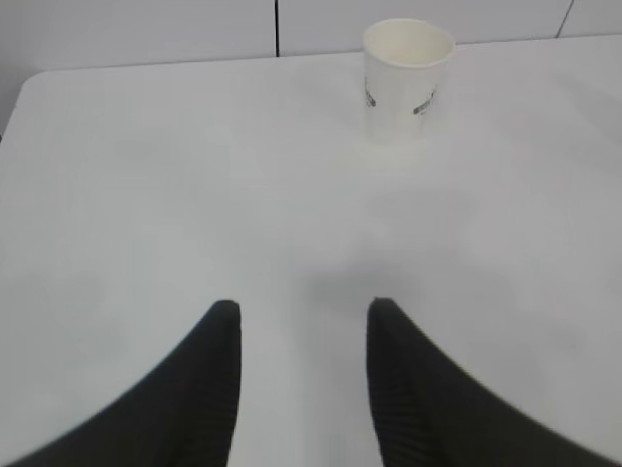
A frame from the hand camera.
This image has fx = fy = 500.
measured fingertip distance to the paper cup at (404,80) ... 0.343 meters.
